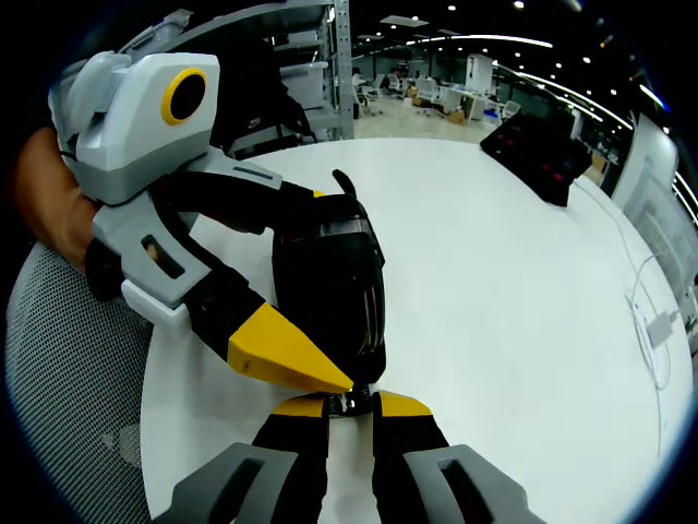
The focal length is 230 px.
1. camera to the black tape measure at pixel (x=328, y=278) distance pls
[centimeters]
9.7 centimeters
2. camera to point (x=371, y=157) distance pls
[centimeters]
35.0 centimeters
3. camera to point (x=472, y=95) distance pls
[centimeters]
251.4 centimeters
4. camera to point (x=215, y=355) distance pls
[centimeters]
14.8 centimeters
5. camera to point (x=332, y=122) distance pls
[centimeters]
88.3 centimeters
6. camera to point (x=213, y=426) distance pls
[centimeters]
11.3 centimeters
